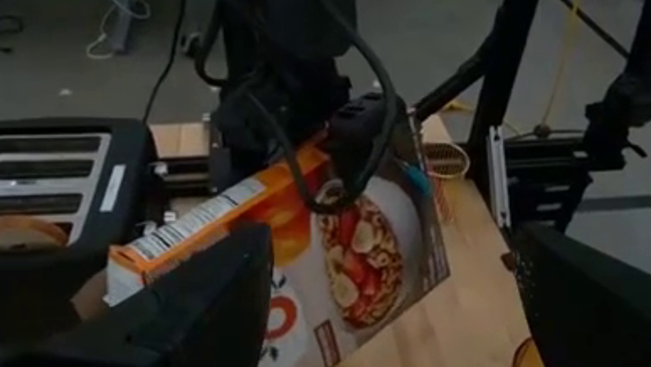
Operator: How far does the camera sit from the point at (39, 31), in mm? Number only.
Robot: 3060
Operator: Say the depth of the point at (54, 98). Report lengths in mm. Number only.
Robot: 2563
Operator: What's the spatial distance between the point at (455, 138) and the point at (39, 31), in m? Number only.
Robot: 2.868
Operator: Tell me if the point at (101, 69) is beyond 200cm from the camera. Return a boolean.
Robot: true
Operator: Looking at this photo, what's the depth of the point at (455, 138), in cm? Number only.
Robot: 98.4
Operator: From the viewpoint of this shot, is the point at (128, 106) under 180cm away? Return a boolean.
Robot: false
